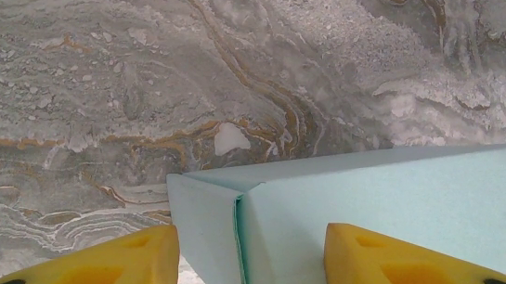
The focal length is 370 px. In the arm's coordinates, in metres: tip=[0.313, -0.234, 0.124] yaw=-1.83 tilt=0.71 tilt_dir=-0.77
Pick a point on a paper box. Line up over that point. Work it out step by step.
Paper box: at (252, 222)
Spot straight below the gripper: (238, 240)
Offset right in the picture ≈ 0.002 m
Offset up in the picture ≈ 0.005 m
Picture right, in the arm's axes = (cos(yaw), sin(yaw)) = (cos(-1.83), sin(-1.83)) = (-0.256, -0.967)
Picture up, in the arm's axes = (-sin(yaw), cos(yaw)) = (0.967, -0.256)
Move = offset right · picture right + offset up · picture up = 0.002 · (-0.256, -0.967) + 0.005 · (0.967, -0.256) = (0.004, -0.003) m
Goal = tip + move = (0.313, -0.234) + (0.004, -0.003) = (0.317, -0.237) m
Distance to move = √(0.004² + (-0.003)²) = 0.005 m
Lined up before moving (within 0.02 m)? 0.005 < 0.02, so yes
